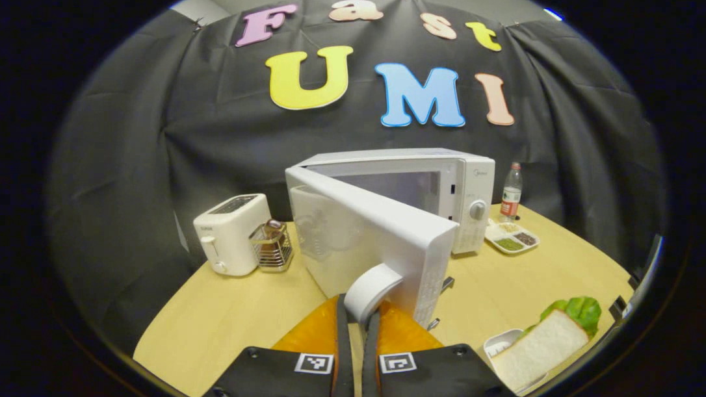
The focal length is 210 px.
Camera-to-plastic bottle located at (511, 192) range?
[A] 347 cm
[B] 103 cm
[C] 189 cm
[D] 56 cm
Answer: D
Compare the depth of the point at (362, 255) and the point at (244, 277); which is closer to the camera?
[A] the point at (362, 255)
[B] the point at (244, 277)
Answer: A
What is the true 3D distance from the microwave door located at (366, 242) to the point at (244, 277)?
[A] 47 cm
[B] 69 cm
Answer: A
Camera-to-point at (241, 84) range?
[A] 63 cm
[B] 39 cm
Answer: A
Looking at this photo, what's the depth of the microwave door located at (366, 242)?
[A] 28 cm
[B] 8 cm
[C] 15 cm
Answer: C
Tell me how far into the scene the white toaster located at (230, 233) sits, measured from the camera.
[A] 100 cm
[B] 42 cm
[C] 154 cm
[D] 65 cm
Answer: B
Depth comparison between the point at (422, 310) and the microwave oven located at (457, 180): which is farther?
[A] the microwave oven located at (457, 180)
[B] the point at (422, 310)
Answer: A
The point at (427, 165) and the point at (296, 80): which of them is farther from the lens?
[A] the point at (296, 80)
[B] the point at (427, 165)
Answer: A
